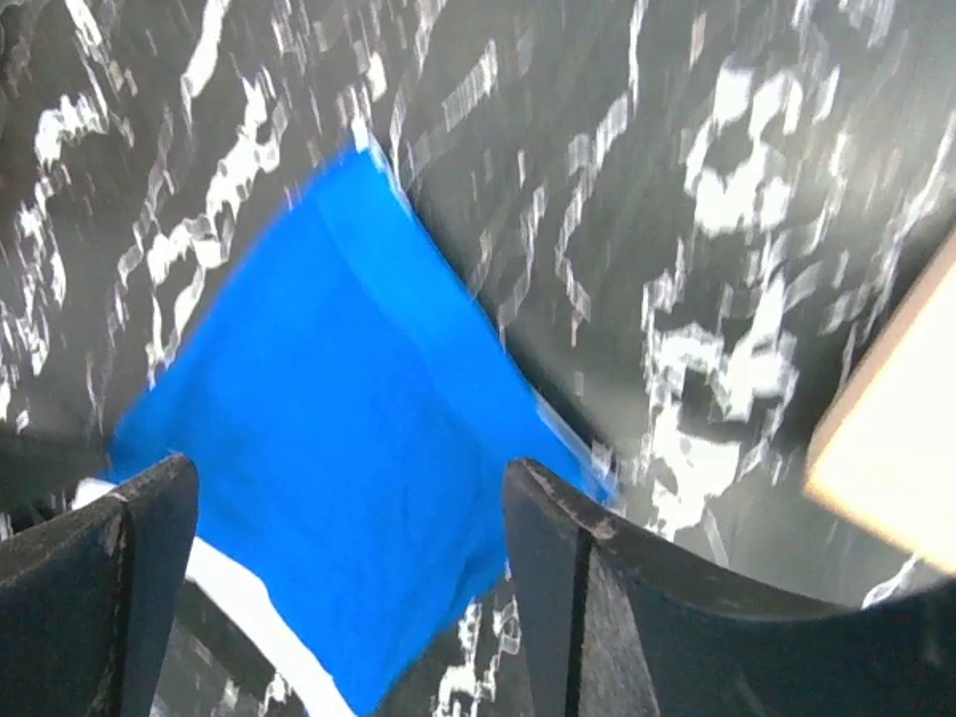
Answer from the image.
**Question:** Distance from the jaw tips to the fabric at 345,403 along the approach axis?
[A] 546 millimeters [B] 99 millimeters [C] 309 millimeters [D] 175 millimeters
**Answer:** B

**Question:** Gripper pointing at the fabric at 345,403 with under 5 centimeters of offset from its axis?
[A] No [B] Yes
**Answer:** A

